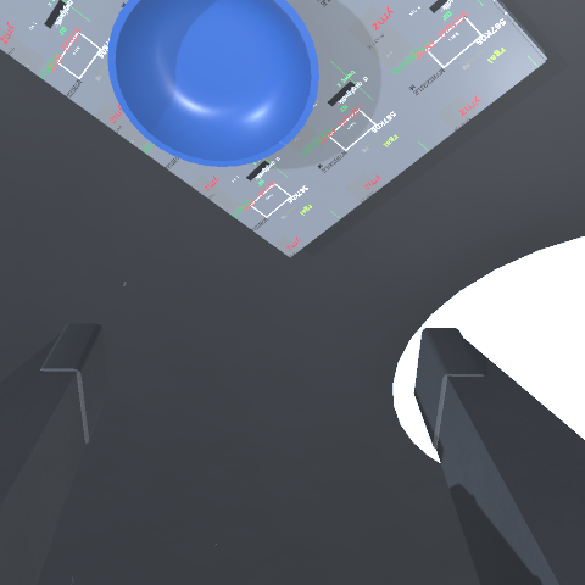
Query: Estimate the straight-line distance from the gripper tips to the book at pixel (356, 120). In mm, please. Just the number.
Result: 174
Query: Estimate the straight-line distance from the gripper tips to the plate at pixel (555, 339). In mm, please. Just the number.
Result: 292
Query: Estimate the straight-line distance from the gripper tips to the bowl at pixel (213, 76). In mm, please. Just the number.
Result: 168
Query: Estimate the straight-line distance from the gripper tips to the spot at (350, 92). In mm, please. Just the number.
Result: 171
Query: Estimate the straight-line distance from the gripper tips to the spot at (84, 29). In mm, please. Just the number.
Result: 188
